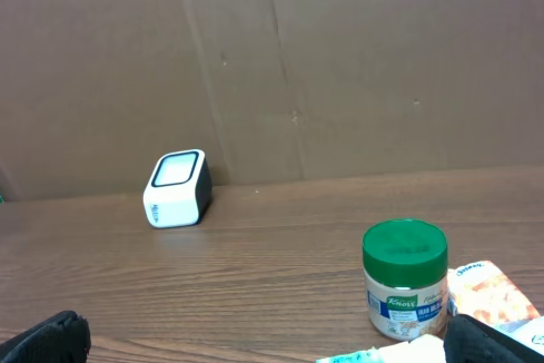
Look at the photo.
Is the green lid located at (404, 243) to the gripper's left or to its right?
Right

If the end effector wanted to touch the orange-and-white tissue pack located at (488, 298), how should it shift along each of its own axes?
Right 17.5 cm, down 12.5 cm and forward 16.2 cm

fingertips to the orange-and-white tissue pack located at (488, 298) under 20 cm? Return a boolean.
False

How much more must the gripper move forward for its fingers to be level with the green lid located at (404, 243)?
17.3 cm

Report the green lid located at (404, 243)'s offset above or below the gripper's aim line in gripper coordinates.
Down 7.9 cm

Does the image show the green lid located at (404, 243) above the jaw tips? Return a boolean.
True

